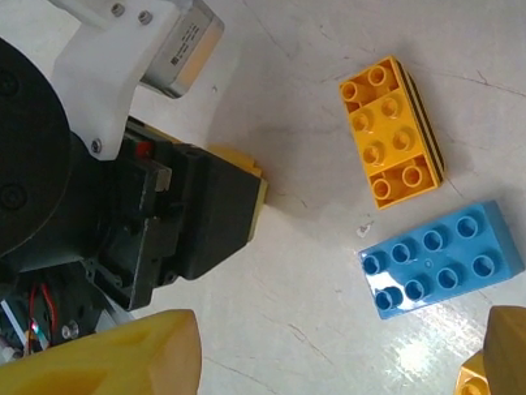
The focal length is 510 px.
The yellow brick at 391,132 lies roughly 0.14 meters from the fingertips.
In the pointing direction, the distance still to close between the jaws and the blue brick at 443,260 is 0.10 meters.
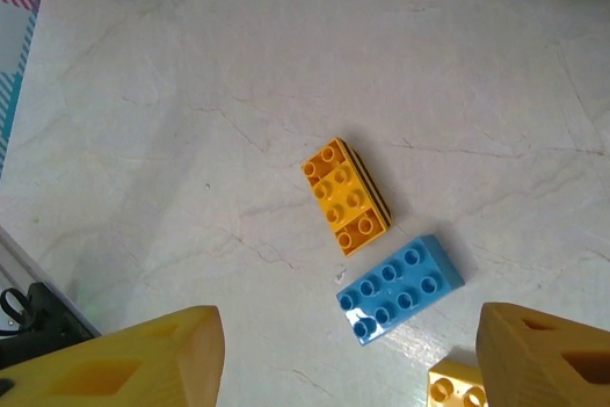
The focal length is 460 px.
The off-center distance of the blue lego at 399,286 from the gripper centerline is 0.03 meters to the right.
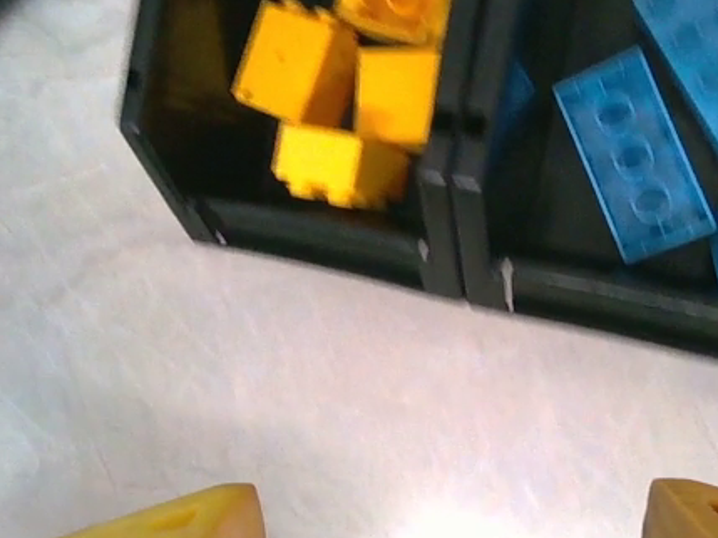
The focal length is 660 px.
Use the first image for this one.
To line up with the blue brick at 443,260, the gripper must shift right.
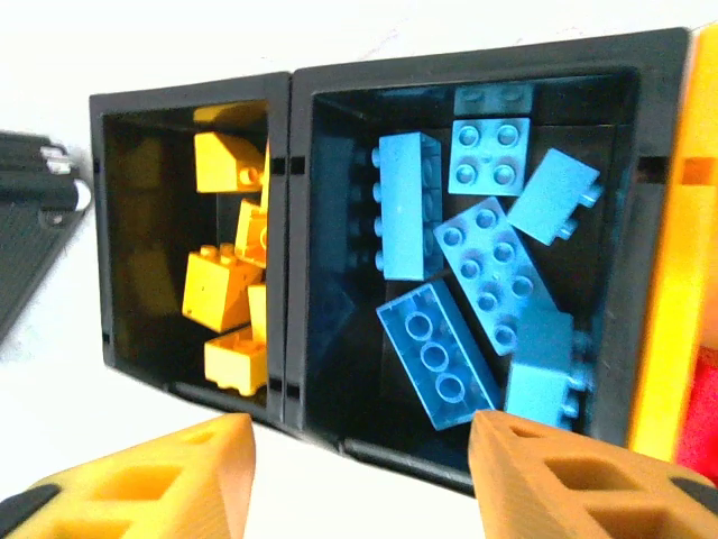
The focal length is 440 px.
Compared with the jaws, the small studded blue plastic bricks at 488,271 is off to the right.
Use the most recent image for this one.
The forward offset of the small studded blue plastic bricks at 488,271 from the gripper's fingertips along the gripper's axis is 0.11 meters.
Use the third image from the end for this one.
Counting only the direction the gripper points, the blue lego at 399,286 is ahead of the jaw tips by 0.12 meters.
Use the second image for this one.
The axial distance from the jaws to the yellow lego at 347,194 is 0.15 meters.
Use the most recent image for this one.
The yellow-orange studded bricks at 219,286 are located 0.18 meters from the end effector's fingertips.
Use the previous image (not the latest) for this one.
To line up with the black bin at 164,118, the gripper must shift left.
